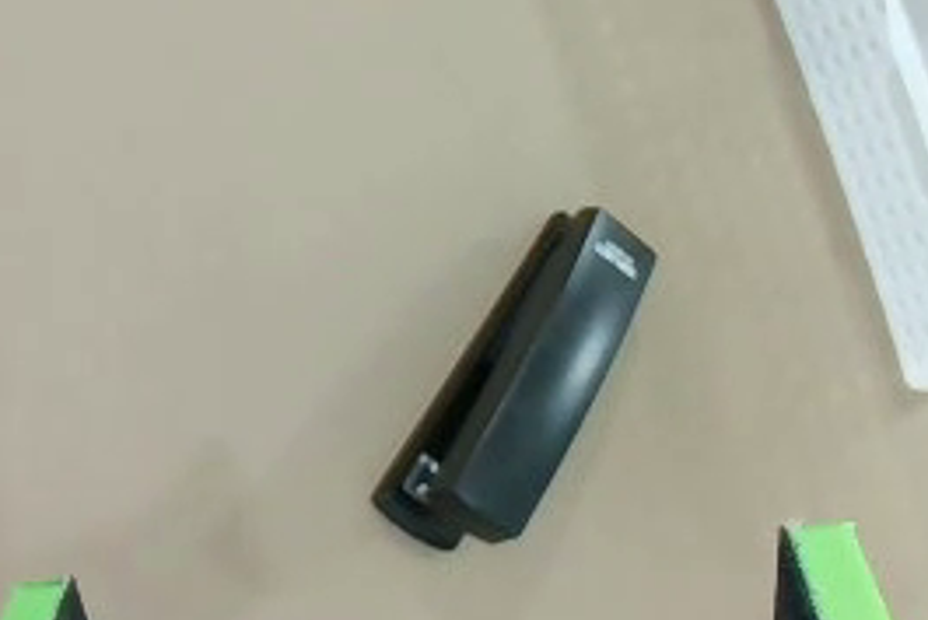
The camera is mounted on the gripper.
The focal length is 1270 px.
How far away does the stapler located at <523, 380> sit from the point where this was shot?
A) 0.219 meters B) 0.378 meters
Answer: B)
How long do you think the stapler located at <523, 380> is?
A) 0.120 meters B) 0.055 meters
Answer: A)
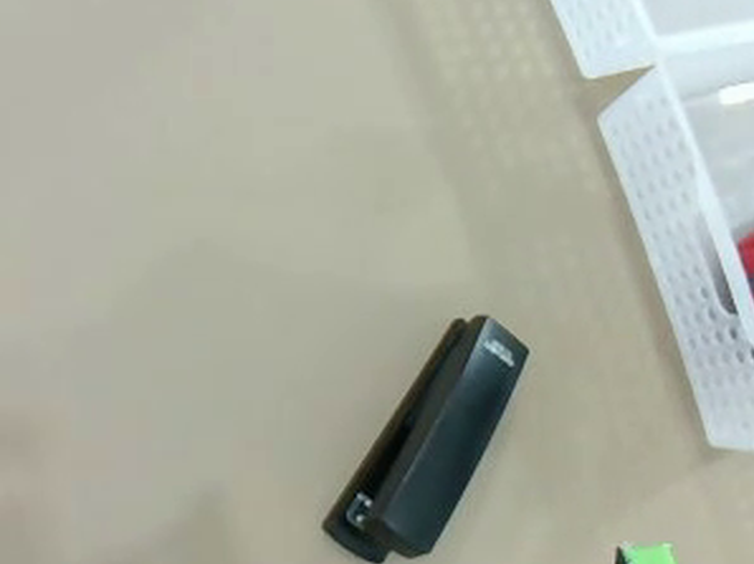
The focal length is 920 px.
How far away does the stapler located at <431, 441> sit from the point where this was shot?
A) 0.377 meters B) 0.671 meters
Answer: A)
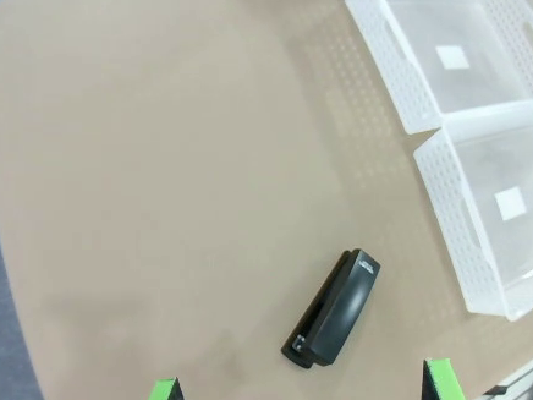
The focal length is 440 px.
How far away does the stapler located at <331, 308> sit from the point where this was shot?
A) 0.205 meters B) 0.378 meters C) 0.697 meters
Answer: B)
